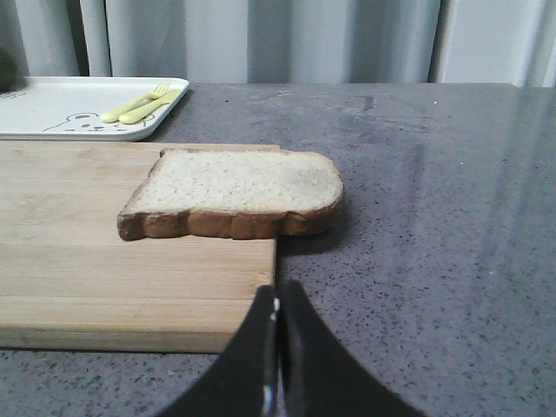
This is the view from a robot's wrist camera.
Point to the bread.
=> (235, 193)
